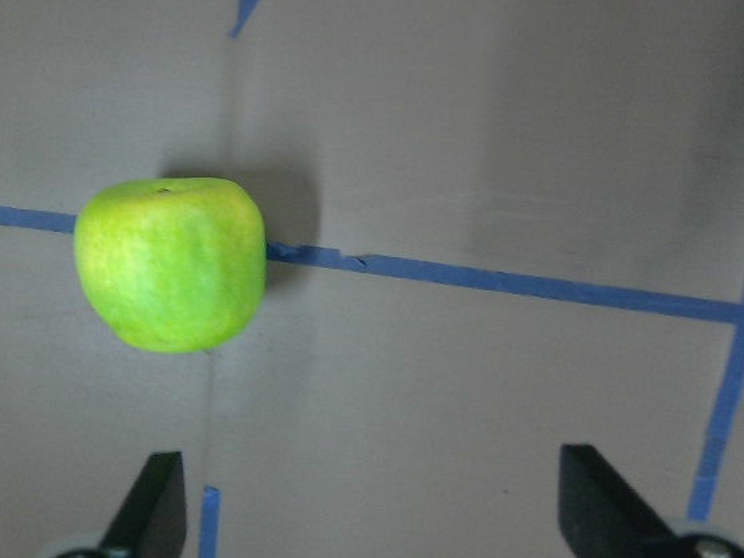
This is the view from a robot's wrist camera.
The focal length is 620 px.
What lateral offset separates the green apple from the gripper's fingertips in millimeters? 69 left
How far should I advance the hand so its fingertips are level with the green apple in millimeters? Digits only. 77
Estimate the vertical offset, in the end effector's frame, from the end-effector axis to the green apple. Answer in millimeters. 46 up
